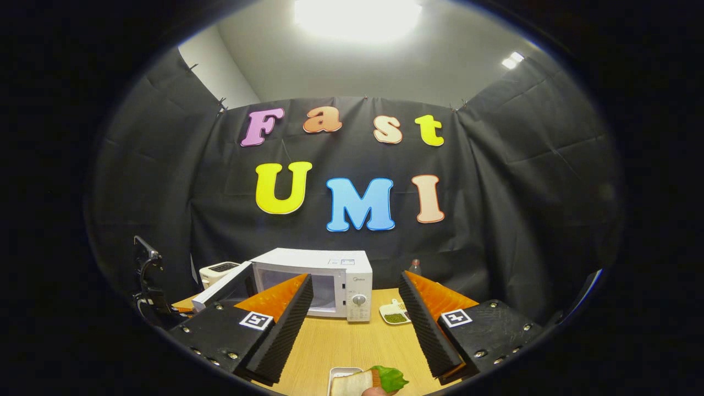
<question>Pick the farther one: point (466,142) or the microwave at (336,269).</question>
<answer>point (466,142)</answer>
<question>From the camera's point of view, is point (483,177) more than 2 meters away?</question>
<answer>no</answer>
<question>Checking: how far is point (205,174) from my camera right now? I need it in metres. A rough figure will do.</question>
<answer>approximately 0.83 meters</answer>
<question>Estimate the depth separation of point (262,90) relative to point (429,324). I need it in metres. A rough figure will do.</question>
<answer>approximately 1.80 meters</answer>
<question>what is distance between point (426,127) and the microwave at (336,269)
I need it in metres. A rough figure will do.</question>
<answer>approximately 1.09 meters</answer>
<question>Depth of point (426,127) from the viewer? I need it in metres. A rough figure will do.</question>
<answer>approximately 1.01 meters</answer>
